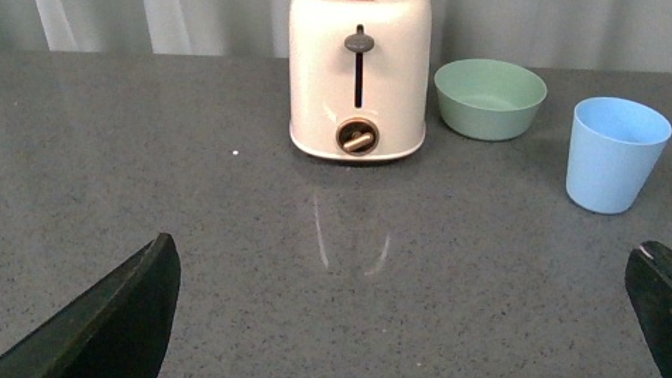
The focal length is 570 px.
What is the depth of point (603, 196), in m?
0.489
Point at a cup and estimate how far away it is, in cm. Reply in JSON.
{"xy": [613, 174], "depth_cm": 47.3}
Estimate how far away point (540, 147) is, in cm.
59.2
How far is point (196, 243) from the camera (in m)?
0.459
